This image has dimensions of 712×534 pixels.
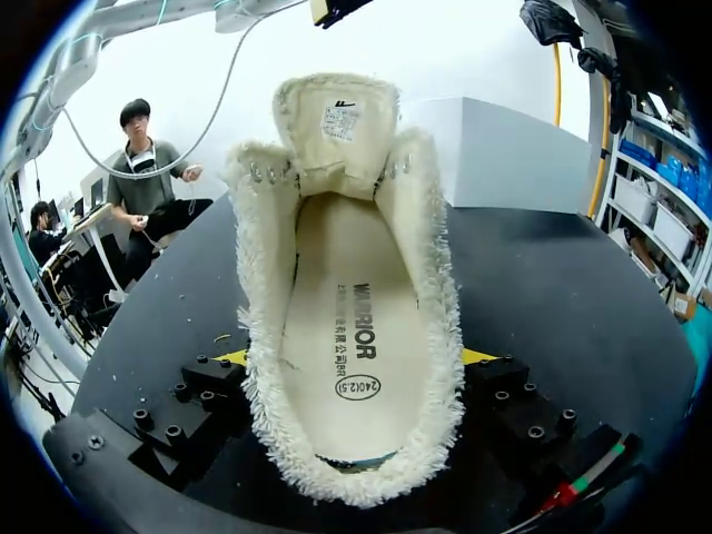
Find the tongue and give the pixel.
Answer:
(335, 121)

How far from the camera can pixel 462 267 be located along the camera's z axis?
17.4 cm

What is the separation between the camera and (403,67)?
3.217 ft

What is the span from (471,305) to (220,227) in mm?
283

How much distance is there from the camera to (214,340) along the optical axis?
4.81 inches

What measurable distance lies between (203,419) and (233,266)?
0.161 metres

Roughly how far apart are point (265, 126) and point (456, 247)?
1.459 m

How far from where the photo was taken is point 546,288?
14.6cm

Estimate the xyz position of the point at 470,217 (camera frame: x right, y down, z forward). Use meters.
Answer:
(0.131, -0.055, 0.250)

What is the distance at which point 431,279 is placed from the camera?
0.086m

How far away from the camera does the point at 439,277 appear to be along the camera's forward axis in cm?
8.5

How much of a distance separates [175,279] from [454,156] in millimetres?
334

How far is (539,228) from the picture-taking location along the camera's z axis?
230mm

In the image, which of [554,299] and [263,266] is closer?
[263,266]

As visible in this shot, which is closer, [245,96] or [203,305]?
[203,305]

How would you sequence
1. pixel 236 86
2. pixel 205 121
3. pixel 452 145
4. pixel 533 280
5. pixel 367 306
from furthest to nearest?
pixel 205 121
pixel 236 86
pixel 452 145
pixel 533 280
pixel 367 306

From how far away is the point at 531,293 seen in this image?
0.144 meters

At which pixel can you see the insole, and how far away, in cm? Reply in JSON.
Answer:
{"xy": [346, 324], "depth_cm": 10.6}

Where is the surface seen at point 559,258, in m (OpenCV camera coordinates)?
(0.209, -0.006, 0.178)
